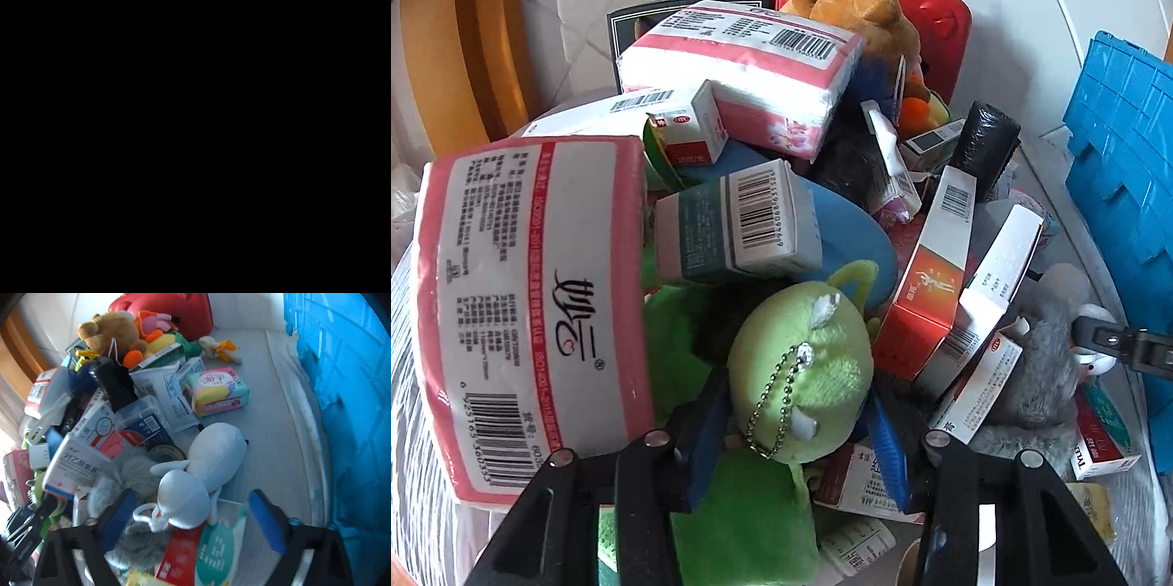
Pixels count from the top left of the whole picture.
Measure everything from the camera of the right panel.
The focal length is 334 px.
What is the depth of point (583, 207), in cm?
7.0
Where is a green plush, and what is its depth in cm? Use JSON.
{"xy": [801, 375], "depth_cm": 8.9}
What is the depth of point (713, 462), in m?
0.08
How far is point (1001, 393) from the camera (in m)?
0.13
